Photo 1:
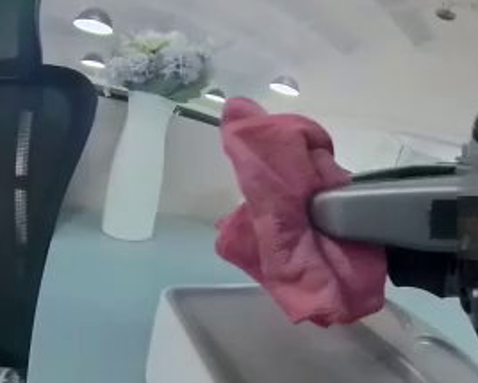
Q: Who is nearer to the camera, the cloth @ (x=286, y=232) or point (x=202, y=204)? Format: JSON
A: {"estimate": "cloth @ (x=286, y=232)"}
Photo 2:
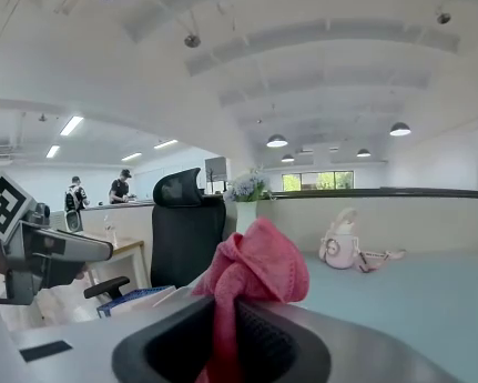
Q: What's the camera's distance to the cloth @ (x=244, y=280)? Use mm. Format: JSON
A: {"estimate_mm": 97}
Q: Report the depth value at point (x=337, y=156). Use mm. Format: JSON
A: {"estimate_mm": 5325}
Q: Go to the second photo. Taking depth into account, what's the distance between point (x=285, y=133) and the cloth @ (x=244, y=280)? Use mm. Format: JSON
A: {"estimate_mm": 5878}
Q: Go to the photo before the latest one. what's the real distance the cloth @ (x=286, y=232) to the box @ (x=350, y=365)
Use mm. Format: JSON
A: {"estimate_mm": 88}
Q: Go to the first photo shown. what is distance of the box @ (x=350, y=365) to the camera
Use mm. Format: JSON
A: {"estimate_mm": 125}
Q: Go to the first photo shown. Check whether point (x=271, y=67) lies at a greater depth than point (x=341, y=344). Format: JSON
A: {"estimate": true}
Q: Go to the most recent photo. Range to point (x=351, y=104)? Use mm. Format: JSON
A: {"estimate_mm": 3681}
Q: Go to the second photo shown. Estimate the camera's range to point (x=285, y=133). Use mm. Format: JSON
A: {"estimate_mm": 5416}
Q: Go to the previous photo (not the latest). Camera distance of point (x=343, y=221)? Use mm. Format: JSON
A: {"estimate_mm": 128}
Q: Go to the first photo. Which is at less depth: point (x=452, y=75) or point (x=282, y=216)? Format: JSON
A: {"estimate": "point (x=282, y=216)"}
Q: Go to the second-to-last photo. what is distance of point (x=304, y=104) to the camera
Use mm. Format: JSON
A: {"estimate_mm": 4915}
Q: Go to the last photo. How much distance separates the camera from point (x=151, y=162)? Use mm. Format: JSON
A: {"estimate_mm": 5100}
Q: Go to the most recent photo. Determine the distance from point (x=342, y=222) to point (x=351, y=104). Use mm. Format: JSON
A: {"estimate_mm": 4701}
